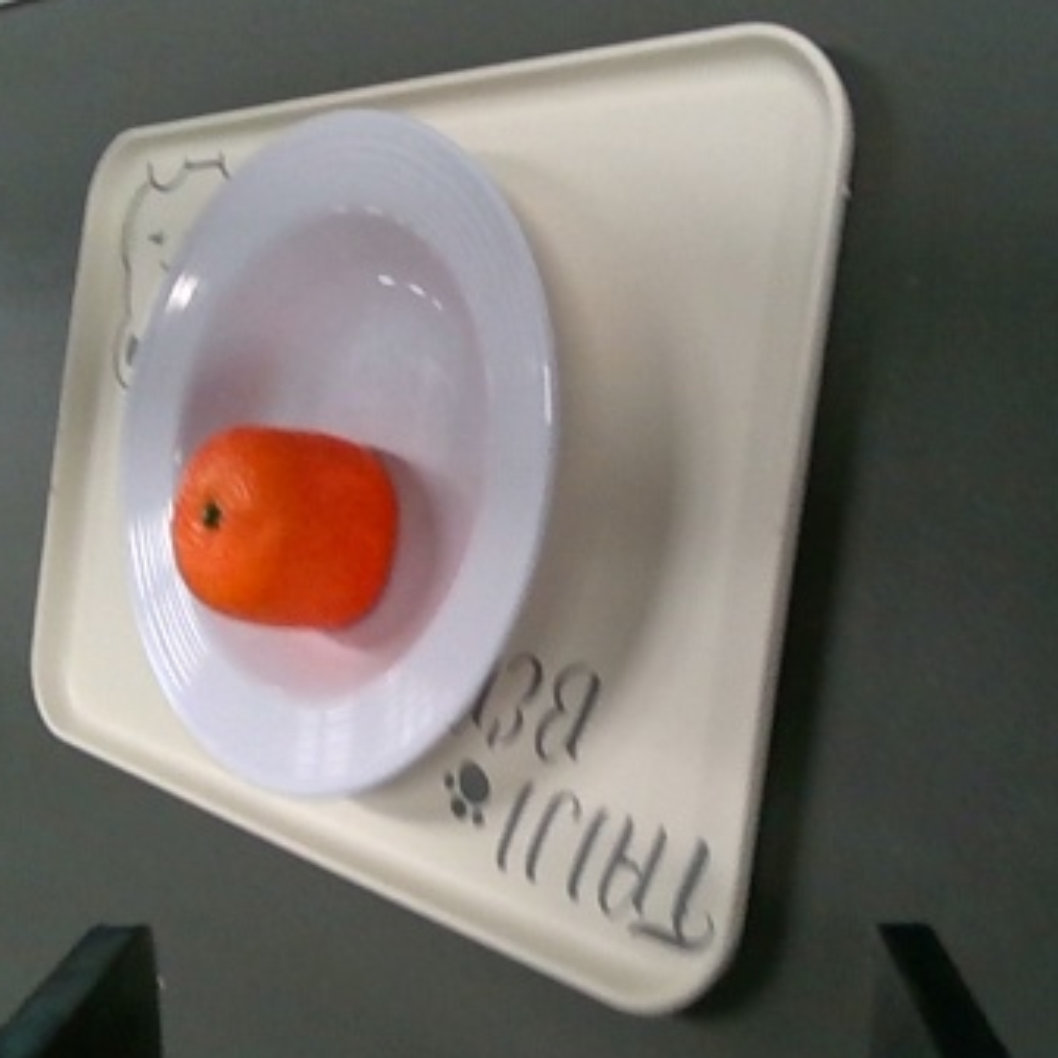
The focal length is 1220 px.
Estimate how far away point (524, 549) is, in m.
0.327
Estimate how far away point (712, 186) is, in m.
0.337
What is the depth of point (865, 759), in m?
0.299
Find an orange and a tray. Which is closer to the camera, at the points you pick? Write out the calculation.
Orange: at (289, 527), depth ≈ 37.1 cm
Tray: at (718, 349), depth ≈ 33.2 cm
Depths: 33.2 < 37.1
Closer: tray
